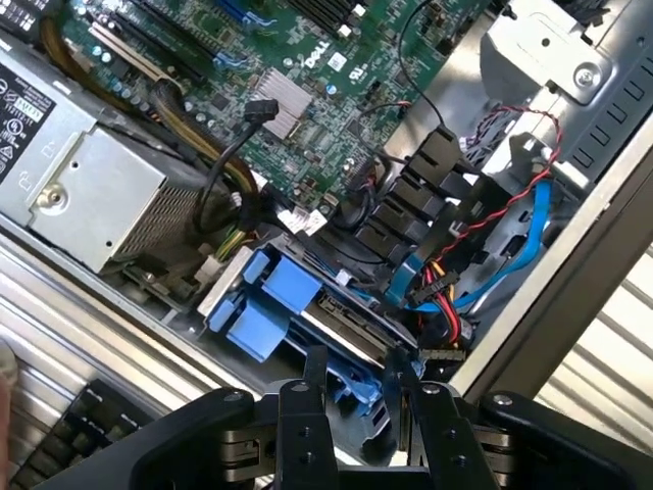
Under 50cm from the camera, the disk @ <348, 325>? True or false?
true

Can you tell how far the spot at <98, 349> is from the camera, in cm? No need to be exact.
It's roughly 38cm from the lens.

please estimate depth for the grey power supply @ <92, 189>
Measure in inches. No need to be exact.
I'd say 8in.

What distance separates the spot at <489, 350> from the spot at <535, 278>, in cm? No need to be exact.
Around 5cm.

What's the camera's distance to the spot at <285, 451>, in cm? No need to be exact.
It's roughly 8cm from the lens.

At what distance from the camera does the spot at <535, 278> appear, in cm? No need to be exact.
I'd estimate 21cm.

